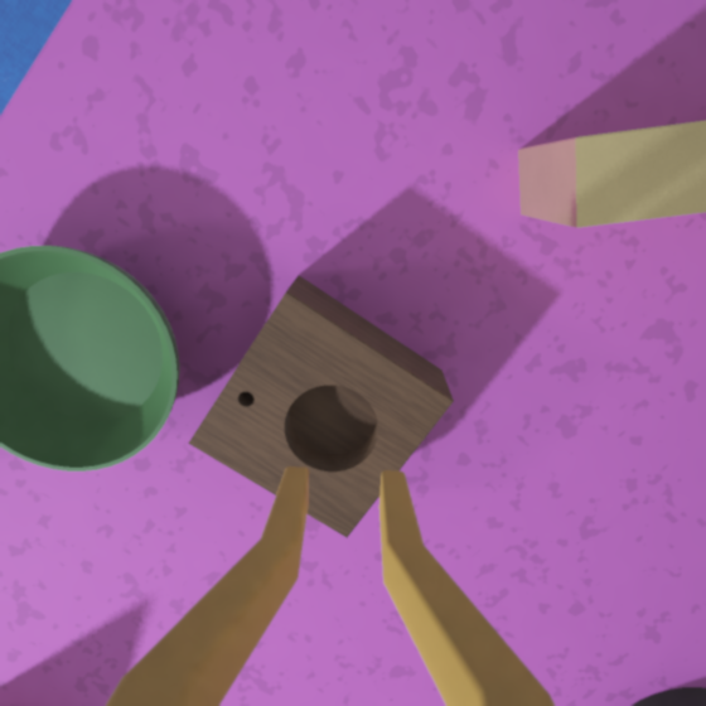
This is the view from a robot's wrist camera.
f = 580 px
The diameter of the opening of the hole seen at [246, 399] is 0.6cm.
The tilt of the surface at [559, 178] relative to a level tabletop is 90 degrees.
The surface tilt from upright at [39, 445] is 20 degrees.
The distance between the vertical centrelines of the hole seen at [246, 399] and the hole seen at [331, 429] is 3.5cm.
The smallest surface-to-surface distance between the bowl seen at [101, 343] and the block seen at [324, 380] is 1.3cm.
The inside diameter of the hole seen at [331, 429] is 3.7cm.
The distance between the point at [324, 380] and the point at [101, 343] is 10.5cm.
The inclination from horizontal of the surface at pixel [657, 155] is 0 degrees.
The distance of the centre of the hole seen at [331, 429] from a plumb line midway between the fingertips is 2.3cm.
